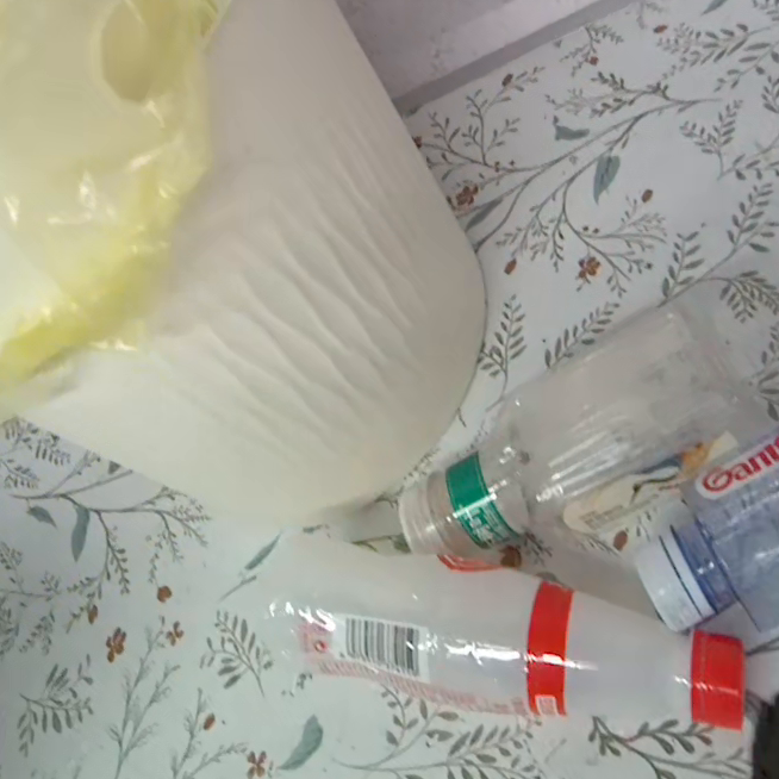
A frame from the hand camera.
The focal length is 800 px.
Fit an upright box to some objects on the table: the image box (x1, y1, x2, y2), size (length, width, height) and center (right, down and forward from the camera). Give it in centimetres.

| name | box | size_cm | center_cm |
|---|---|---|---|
| clear plastic bottle | [398, 287, 760, 556] | [16.0, 5.6, 6.4] | [8.2, 3.0, 35.8] |

